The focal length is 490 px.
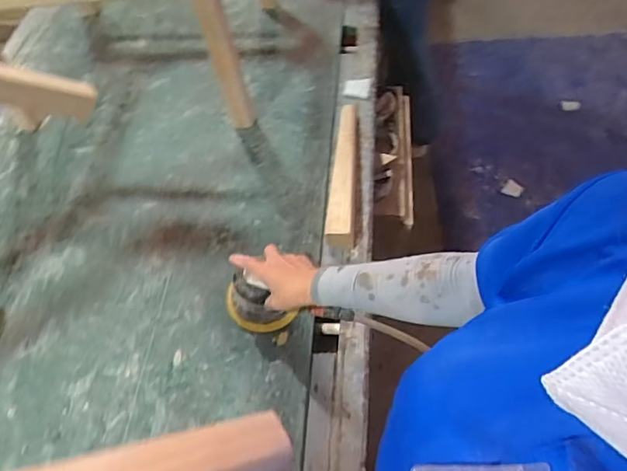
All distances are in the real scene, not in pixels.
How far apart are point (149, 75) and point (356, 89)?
1.597ft

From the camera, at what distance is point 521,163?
80.15 inches

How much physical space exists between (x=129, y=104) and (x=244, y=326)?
62.8 centimetres

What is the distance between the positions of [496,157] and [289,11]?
45.44 inches

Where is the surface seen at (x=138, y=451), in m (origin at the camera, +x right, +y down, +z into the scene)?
(-0.104, 0.128, 0.291)

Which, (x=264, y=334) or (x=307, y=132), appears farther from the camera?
(x=307, y=132)

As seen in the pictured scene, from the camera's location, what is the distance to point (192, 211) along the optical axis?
36.10 inches

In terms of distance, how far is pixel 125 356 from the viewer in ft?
2.466

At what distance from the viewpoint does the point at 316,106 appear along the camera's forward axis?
1067 millimetres

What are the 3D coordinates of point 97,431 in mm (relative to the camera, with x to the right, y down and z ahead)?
(-309, 280, 700)

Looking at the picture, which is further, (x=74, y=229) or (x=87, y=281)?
(x=74, y=229)

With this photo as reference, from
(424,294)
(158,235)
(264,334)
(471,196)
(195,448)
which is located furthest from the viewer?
(471,196)

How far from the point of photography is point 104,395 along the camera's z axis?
0.725 m

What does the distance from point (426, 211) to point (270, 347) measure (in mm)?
1267

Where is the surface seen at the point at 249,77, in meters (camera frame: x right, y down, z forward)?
(-0.145, -0.357, 1.105)

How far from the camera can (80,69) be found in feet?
4.357

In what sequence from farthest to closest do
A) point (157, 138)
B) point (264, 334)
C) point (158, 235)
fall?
point (157, 138) → point (158, 235) → point (264, 334)

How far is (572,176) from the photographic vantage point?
2.005 metres

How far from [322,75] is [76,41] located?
64.9 cm

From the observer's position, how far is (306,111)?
105.9 centimetres

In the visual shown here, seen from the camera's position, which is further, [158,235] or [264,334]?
[158,235]

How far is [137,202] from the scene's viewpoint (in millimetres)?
928

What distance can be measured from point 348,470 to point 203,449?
0.390 metres
